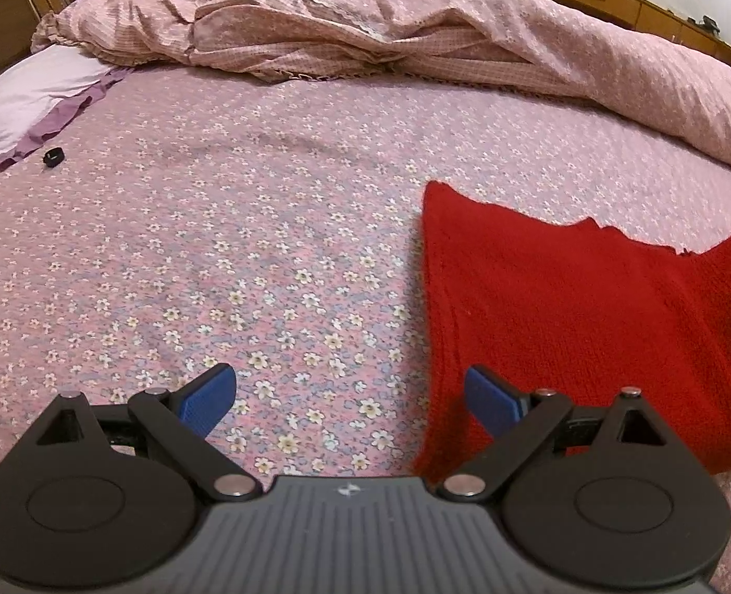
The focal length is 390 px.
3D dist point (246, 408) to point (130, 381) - 0.076 meters.
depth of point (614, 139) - 0.468 meters.
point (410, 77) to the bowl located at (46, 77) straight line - No bowl in this image.
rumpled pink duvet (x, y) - (430, 24)
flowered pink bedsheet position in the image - (247, 264)
